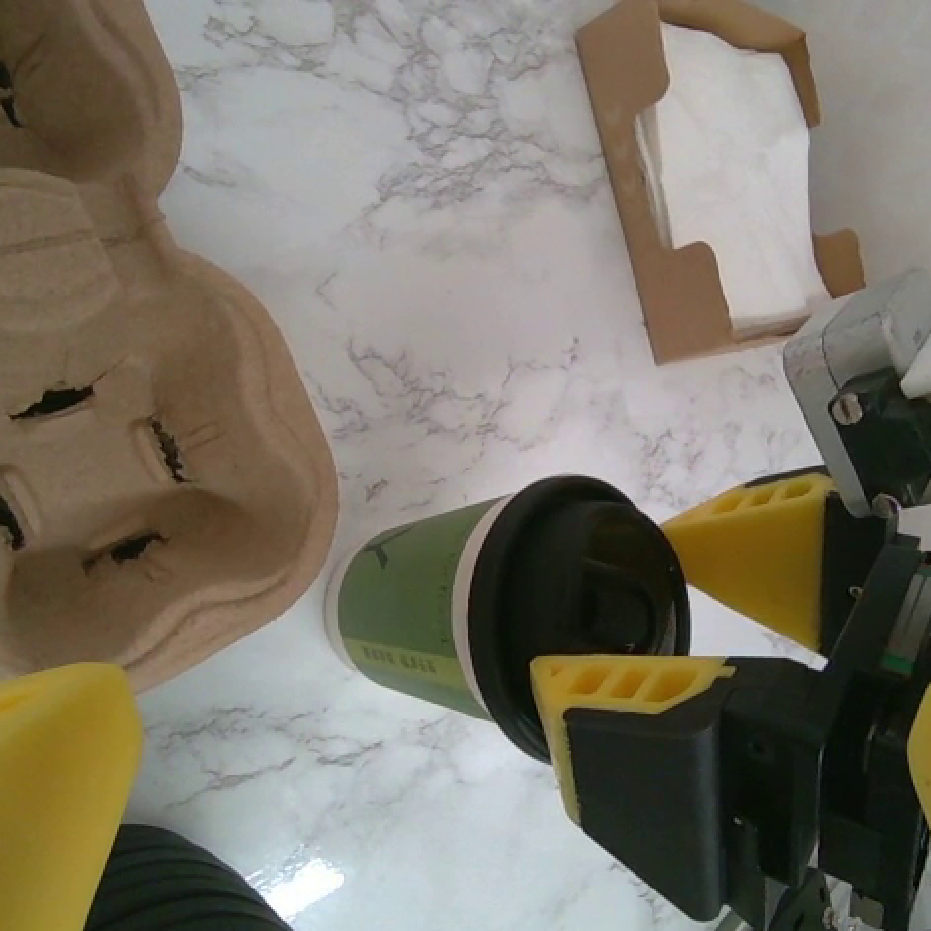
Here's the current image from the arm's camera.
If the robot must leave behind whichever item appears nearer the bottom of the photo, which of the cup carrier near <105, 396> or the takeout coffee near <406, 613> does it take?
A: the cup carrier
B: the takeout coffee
A: the cup carrier
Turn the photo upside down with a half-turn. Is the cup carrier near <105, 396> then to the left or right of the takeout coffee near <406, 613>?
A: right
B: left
A: right
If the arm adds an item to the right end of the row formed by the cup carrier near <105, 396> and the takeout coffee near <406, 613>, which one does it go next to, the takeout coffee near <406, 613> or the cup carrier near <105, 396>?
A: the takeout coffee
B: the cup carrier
A: the takeout coffee
